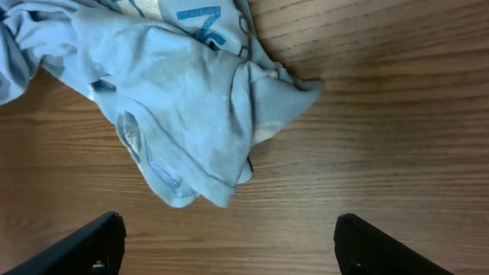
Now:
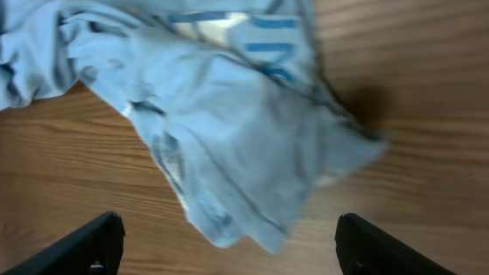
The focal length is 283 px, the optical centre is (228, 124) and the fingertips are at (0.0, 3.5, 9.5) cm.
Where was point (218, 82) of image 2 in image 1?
[155, 52]
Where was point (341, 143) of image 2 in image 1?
[273, 96]
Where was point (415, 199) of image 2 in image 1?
[361, 146]
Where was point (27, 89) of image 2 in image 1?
out of view
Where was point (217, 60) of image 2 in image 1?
[150, 31]
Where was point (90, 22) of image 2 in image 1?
[30, 11]
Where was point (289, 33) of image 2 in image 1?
out of view
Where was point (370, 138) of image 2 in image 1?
[300, 89]
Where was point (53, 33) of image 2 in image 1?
out of view
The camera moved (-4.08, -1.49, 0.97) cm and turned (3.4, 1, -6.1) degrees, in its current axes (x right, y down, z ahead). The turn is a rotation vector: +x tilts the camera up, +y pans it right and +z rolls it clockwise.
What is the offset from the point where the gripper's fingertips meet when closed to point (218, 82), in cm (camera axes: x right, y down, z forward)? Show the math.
In image 1: (155, 52)
Lens distortion: small
Without the rotation = (155, 52) rotated by (-3.4, -1, 6.1) degrees = (158, 62)
Disparity in x = 158 - 218 = -60 px
Pixels from centre = 158 - 228 = -70 px
Depth = (focal length × move right - pixels from centre × move ahead) / disparity = (283 × (-4.08) - (-70) × 0.97) / (-60) = (-1154.64 - (-67.9)) / (-60) = -1086.74 / (-60) = 18.1 cm
Right of the camera = (x - centre x) × depth / focal length = (218 - 228) × 18.1 / 283 = -0.6 cm
Down from the camera = (y - centre y) × depth / focal length = (82 - 124) × 18.1 / 283 = -2.7 cm
From the fingertips = (right, down, depth) - fingertips = (-0.6, -2.7, 18.1) - (0.0, 3.5, 9.5) = (-0.6, -6.2, 8.6) cm
Would the fingertips close on that exact spot? no
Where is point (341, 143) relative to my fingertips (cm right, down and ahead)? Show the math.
In image 1: (273, 96)
Lens distortion: small
Without the rotation = (273, 96) rotated by (-3.4, -1, 6.1) degrees = (270, 118)
Disparity in x = 270 - 341 = -71 px
Pixels from centre = 270 - 228 = 42 px
Depth = (focal length × move right - pixels from centre × move ahead) / disparity = (283 × (-4.08) - 42 × 0.97) / (-71) = (-1154.64 - 40.74) / (-71) = -1195.38 / (-71) = 16.8 cm
Right of the camera = (x - centre x) × depth / focal length = (341 - 228) × 16.8 / 283 = 6.7 cm
Down from the camera = (y - centre y) × depth / focal length = (143 - 124) × 16.8 / 283 = 1.1 cm
From the fingertips = (right, down, depth) - fingertips = (6.7, 1.1, 16.8) - (0.0, 3.5, 9.5) = (6.7, -2.4, 7.3) cm
Would the fingertips close on that exact spot? no
